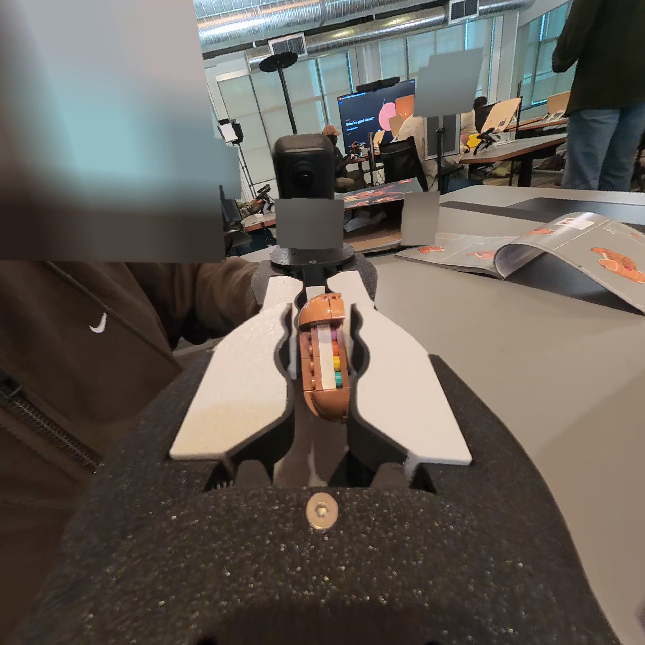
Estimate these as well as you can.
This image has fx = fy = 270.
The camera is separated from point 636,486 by 148 mm.
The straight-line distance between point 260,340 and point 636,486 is 217 mm.
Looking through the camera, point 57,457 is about 147 mm away.
